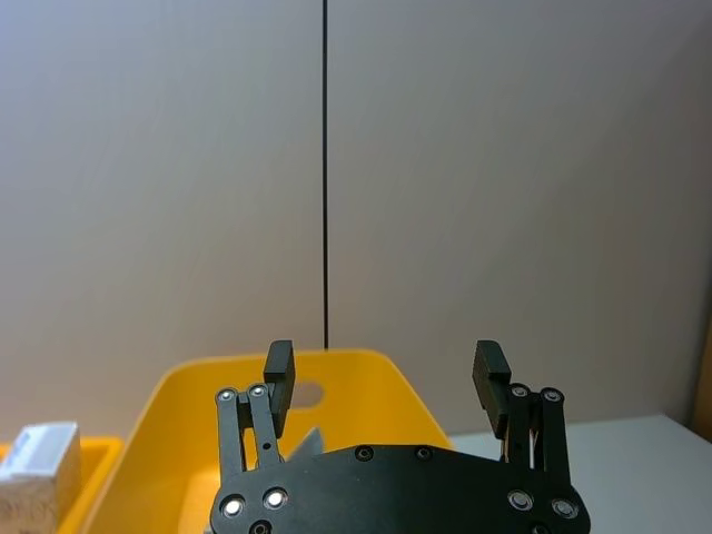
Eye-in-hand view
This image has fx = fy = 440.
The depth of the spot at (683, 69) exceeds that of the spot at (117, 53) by 7.7 centimeters.
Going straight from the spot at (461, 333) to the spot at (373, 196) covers 17.3 centimeters.
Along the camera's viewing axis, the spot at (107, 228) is 38.5 centimeters out.
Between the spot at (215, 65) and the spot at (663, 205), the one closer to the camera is the spot at (215, 65).
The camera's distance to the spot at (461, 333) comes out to 46.3 centimeters.
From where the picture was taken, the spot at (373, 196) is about 41.9 centimeters away.
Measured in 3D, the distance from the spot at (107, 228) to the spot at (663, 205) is 55.8 centimeters.
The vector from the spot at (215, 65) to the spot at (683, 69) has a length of 45.7 centimeters.
